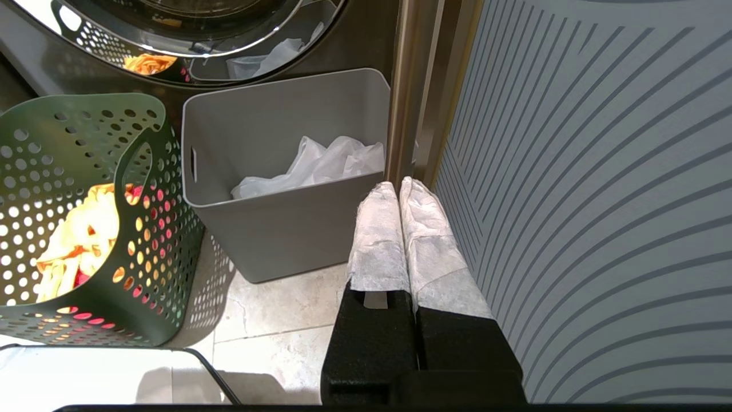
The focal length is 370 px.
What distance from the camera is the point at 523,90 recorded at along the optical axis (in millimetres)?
247

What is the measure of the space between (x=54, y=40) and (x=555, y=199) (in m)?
0.755

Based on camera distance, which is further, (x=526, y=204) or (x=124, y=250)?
(x=124, y=250)

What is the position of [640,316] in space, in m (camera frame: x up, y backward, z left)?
(-0.051, -0.169, -0.126)

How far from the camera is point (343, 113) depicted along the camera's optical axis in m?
0.769

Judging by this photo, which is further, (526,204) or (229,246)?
(229,246)

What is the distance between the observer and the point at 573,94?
19.9 centimetres

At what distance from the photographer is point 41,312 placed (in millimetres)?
439

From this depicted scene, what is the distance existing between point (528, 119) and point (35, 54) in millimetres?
771

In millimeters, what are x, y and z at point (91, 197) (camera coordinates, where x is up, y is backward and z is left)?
(16, -652, 495)

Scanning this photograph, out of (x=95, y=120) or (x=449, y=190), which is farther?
(x=95, y=120)

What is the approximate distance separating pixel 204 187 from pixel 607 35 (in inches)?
23.90

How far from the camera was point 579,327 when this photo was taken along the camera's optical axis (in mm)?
214

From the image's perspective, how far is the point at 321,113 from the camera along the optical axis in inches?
29.72

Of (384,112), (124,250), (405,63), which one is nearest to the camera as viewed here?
(405,63)

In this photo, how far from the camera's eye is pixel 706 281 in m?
0.137

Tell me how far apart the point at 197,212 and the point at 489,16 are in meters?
0.447

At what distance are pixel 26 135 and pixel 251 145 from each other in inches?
14.70

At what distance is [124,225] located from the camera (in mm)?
499

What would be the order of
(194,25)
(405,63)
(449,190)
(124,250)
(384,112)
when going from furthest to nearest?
(384,112) > (194,25) > (124,250) > (449,190) > (405,63)

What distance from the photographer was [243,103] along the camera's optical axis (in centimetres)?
69.1

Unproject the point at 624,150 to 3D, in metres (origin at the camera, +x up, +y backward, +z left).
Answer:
(0.025, -0.169, -0.118)

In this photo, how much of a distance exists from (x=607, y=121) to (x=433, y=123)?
23.8 cm
